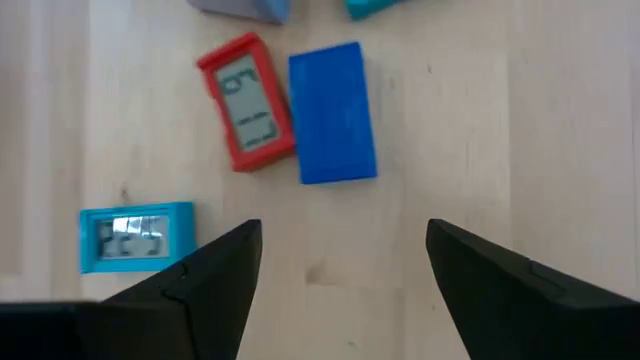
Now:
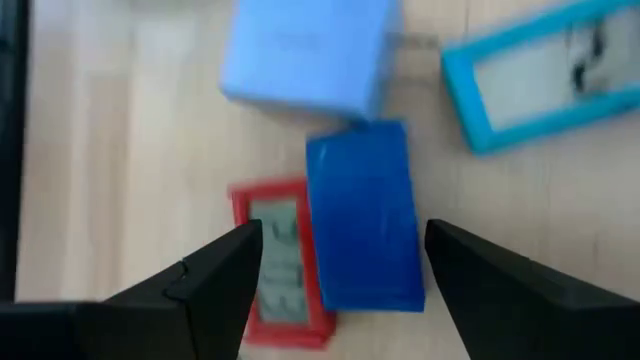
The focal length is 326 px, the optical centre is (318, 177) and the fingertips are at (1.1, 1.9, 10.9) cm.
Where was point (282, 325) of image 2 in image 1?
[257, 150]
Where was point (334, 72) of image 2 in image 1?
out of view
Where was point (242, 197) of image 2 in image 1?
[208, 63]
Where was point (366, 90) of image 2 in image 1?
out of view
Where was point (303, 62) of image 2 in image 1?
out of view
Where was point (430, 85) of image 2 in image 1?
out of view
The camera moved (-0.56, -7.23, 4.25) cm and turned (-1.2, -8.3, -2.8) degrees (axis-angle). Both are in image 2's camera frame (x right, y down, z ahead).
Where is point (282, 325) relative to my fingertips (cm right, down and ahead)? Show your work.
Match in image 1: (257, 150)
Lens distortion: small
With the camera's turn undone = (257, 150) rotated by (1.2, 8.3, 2.8) degrees = (306, 142)
Parallax in y = 142 - 325 = -183 px
Pixels from centre = 142 - 177 = -35 px
Depth = (focal length * move down - pixels from centre * move ahead) / parallax = (326 * (-7.23) - (-35) * 4.25) / (-183) = (-2356.98 - (-148.75)) / (-183) = -2208.23 / (-183) = 12.1 cm
Right of the camera = (x - centre x) * depth / focal length = (282 - 318) * 12.1 / 326 = -1.3 cm
Down from the camera = (y - centre y) * depth / focal length = (325 - 177) * 12.1 / 326 = 5.5 cm
From the fingertips = (right, down, depth) - fingertips = (-1.3, 5.5, 12.1) - (1.1, 1.9, 10.9) = (-2.4, 3.6, 1.2) cm
Between the fingers? no
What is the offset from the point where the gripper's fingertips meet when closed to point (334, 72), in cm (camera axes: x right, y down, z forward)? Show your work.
Match in image 1: out of view, so can't triangulate
Depth: about 10.6 cm
Right of the camera = (x - centre x) * depth / focal length = (334 - 318) * 10.6 / 326 = 0.5 cm
Down from the camera = (y - centre y) * depth / focal length = (72 - 177) * 10.6 / 326 = -3.4 cm
From the fingertips = (right, down, depth) - fingertips = (0.5, -3.4, 10.6) - (1.1, 1.9, 10.9) = (-0.6, -5.3, -0.3) cm
Between the fingers? no
